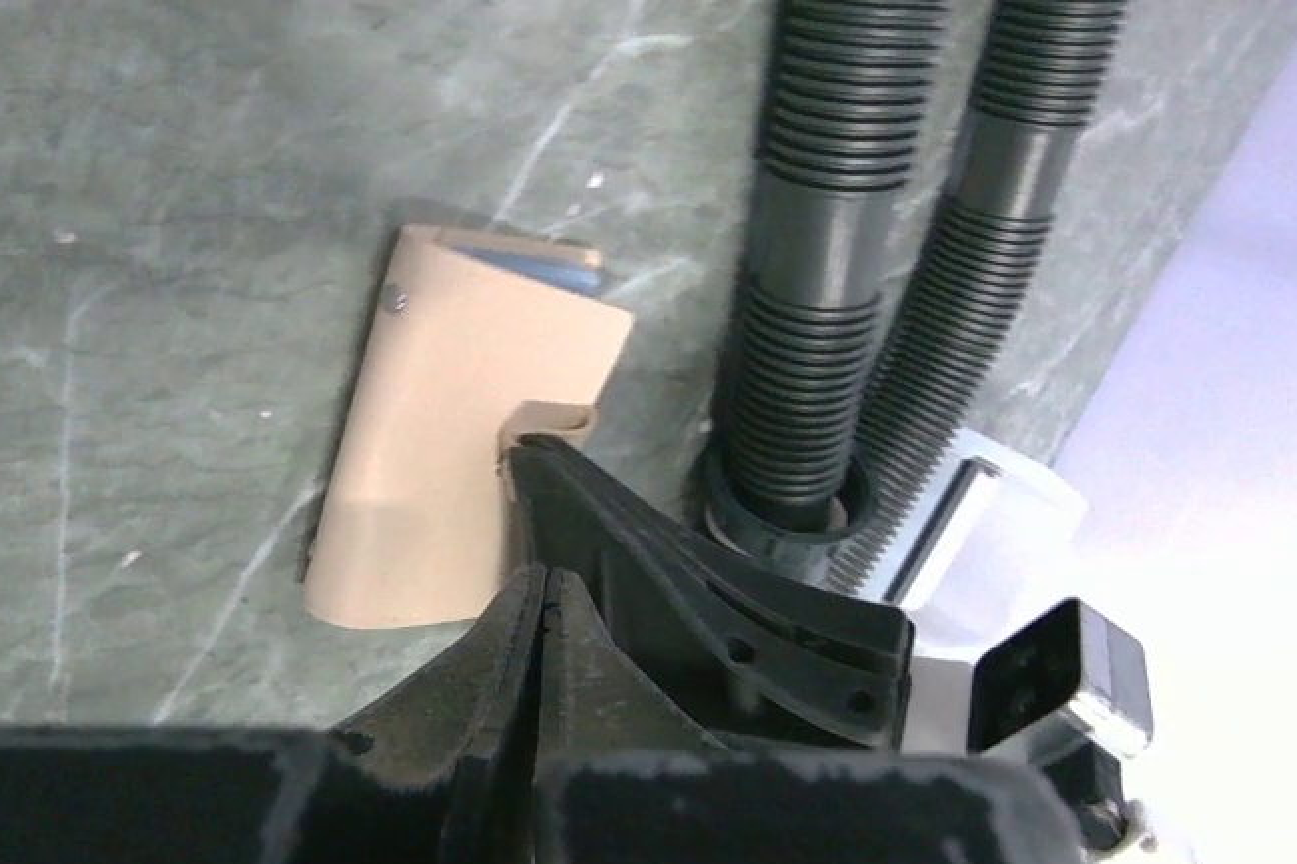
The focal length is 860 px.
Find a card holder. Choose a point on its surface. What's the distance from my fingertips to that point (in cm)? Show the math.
Where the fingertips would meet: pixel (546, 585), depth: about 14.9 cm
Card holder: pixel (493, 348), depth: about 23.3 cm
Ahead = object depth - fingertip depth = 23.3 - 14.9 = 8.4 cm
Right of the fingertips: about -1.8 cm
Down from the fingertips: about -5.4 cm
Straight-line distance = sqrt(ahead^2 + right^2 + down^2) = sqrt(8.4^2 + (-1.8)^2 + (-5.4)^2) = 10.1 cm
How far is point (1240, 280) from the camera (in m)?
0.75
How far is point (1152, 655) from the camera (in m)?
0.78
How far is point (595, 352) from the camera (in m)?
0.26
